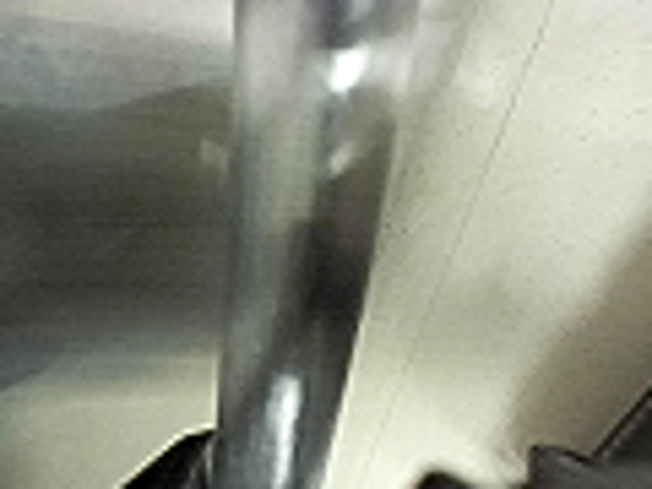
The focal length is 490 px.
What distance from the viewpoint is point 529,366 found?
34.72 inches

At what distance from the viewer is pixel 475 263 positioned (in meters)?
0.837

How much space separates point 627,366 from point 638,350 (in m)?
0.032

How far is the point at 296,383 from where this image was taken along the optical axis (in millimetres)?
93

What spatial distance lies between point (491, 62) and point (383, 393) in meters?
0.647

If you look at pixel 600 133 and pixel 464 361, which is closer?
pixel 600 133

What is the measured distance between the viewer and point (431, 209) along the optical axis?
838 mm

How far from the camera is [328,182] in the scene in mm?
83

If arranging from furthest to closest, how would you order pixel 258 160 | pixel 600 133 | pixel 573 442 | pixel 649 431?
pixel 573 442
pixel 600 133
pixel 649 431
pixel 258 160

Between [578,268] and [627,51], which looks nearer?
[627,51]

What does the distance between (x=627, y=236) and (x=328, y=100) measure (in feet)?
2.664

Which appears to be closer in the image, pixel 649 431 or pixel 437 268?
pixel 649 431

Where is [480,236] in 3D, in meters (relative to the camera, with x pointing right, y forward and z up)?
(0.252, 0.818, 0.013)

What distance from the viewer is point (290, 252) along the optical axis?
0.086 metres

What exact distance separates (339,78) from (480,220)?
0.774 meters

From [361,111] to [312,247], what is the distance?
0.96 inches

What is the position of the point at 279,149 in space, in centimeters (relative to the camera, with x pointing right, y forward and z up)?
(-0.8, 8.2, 1.6)

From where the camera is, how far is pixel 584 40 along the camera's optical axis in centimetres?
69.3

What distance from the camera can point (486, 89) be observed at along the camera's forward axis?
2.473 ft

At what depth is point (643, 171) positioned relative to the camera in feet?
2.371

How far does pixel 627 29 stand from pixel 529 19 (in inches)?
4.81

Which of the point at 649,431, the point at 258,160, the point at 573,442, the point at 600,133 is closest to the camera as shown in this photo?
the point at 258,160

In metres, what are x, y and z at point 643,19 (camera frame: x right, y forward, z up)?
(0.413, 0.664, 0.295)
